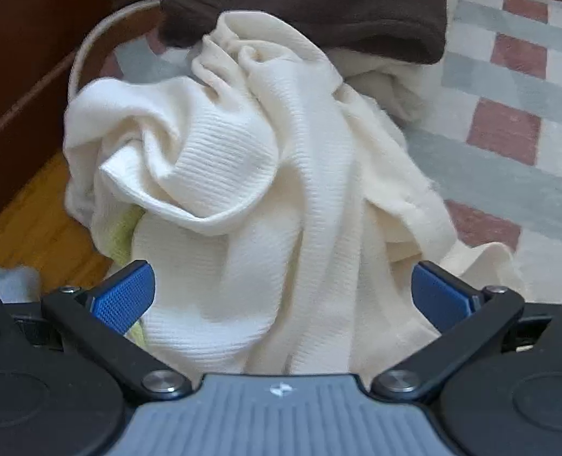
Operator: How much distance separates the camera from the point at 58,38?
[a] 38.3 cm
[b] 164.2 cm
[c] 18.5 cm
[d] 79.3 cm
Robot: [a] 38.3 cm
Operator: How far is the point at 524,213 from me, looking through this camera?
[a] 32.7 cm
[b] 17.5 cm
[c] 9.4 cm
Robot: [a] 32.7 cm
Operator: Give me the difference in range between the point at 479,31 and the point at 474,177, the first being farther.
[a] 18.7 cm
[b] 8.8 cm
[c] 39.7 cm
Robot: [b] 8.8 cm
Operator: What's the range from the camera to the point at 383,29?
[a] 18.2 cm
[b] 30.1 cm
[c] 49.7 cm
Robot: [b] 30.1 cm
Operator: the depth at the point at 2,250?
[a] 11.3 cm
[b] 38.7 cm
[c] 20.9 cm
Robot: [b] 38.7 cm
